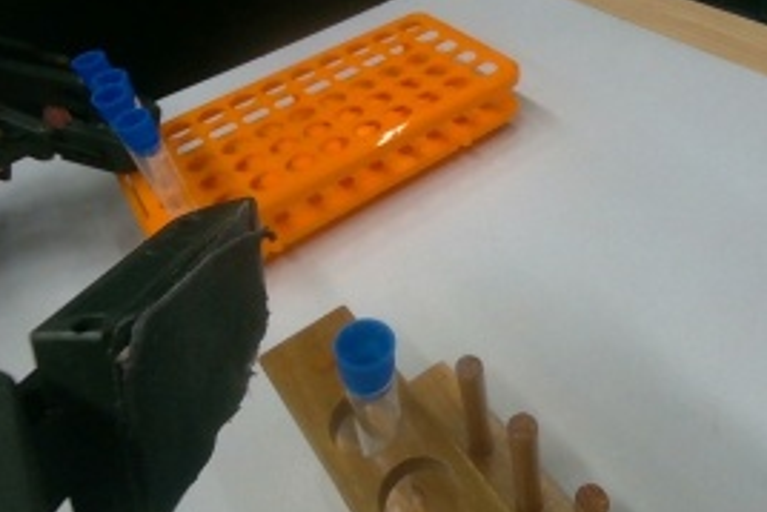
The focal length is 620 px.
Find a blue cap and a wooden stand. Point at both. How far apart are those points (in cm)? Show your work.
Blue cap: at (364, 347), depth ≈ 16.4 cm
Wooden stand: at (445, 487), depth ≈ 17.8 cm
Difference across the image ≈ 4.8 cm
Depth difference = 17.8 − 16.4 = 1.4 cm
Straight-line distance = √(difference across the image² + depth difference²) = √(4.8² + 1.4²) = 5.0 cm
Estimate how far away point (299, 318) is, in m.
0.333
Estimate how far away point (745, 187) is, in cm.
36.5
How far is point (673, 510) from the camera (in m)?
0.240
